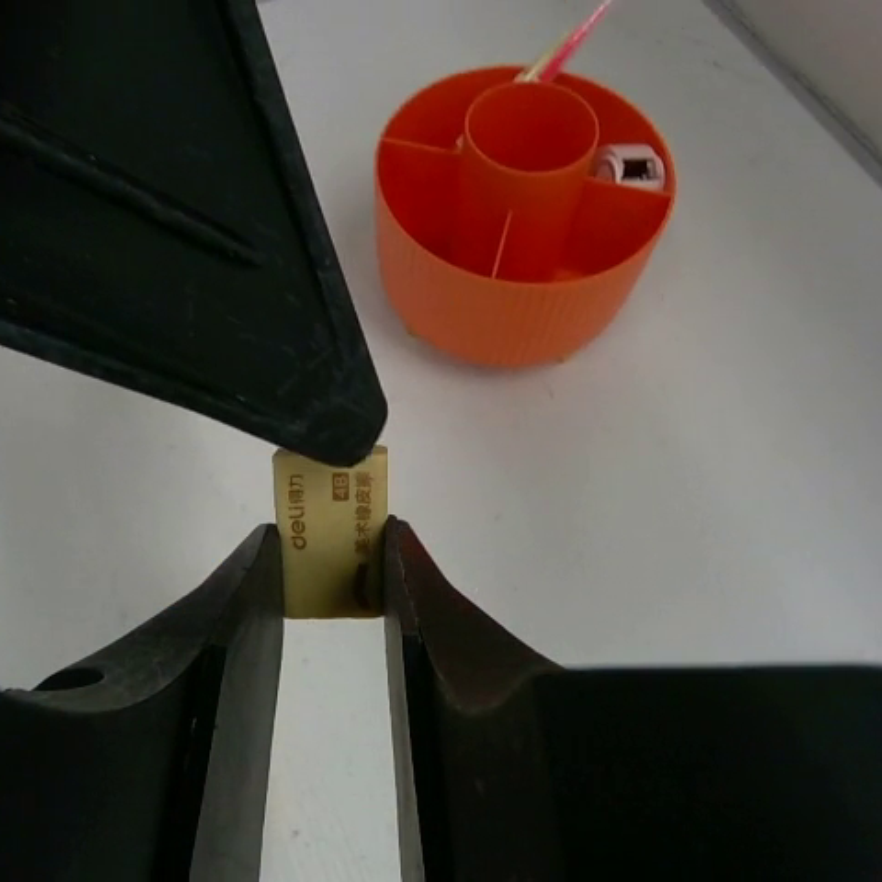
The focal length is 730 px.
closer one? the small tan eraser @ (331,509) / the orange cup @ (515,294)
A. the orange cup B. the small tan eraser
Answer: B.
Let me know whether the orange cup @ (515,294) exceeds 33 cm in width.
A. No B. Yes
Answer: A.
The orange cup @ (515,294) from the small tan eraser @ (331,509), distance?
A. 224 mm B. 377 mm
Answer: A.
